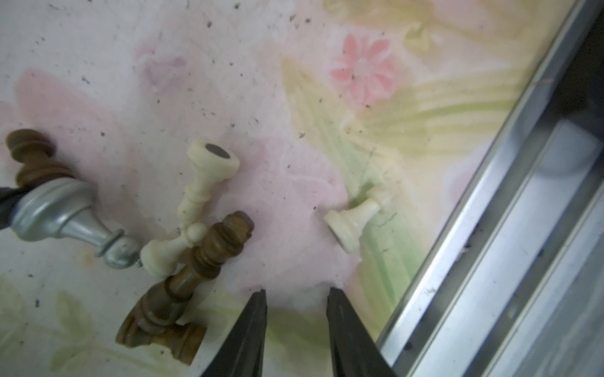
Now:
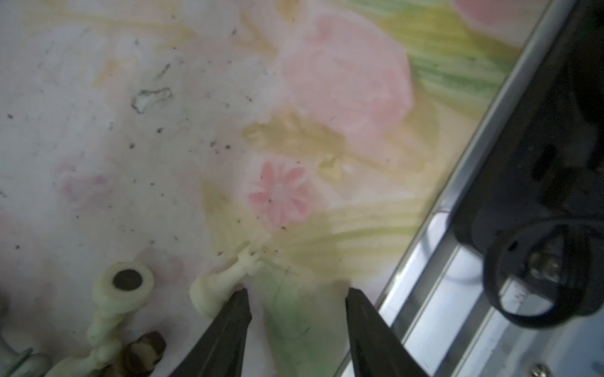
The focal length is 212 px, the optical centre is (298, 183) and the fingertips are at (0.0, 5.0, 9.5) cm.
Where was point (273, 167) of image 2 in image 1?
[356, 40]
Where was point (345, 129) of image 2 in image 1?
out of view
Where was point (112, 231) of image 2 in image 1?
[193, 115]
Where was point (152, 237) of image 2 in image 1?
[232, 121]
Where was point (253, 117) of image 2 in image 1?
out of view
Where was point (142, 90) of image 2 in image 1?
out of view
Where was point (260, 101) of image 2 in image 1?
out of view
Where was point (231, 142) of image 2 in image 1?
[310, 14]
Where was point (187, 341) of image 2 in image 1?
[270, 227]
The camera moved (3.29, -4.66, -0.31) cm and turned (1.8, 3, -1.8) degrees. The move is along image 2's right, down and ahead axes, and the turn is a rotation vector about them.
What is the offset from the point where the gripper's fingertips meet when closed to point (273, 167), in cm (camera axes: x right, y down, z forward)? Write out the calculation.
Match in image 1: (356, 40)
Lens distortion: small
Without the rotation = (356, 40) rotated by (-1.8, -3, 1.8) degrees = (347, 53)
Disparity in y = 53 − 167 = -114 px
Pixels from centre = 53 − 183 = -130 px
Depth = (focal length × move down − pixels from centre × move ahead) / disparity = (212 × (-4.66) − (-130) × (-0.31)) / (-114) = (-987.92 − 40.3) / (-114) = -1028.22 / (-114) = 9.0 cm
Right of the camera = (x − centre x) × depth / focal length = (273 − 298) × 9.0 / 212 = -1.1 cm
Down from the camera = (y − centre y) × depth / focal length = (167 − 183) × 9.0 / 212 = -0.7 cm
Offset = (right, down, depth) − fingertips = (-1.1, -0.7, 9.0) − (0.0, 5.0, 9.5) = (-1.1, -5.7, -0.5) cm
Between the fingers? no
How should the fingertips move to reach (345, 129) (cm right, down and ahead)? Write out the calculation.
Match in image 1: out of view, so can't triangulate
Depth by eye ≈ 9.7 cm
Right of the camera ≈ 2.2 cm
Down from the camera ≈ -2.3 cm
Offset = (right, down, depth) − fingertips = (2.2, -2.3, 9.7) − (0.0, 5.0, 9.5) = (2.2, -7.3, 0.2) cm
Between the fingers? no
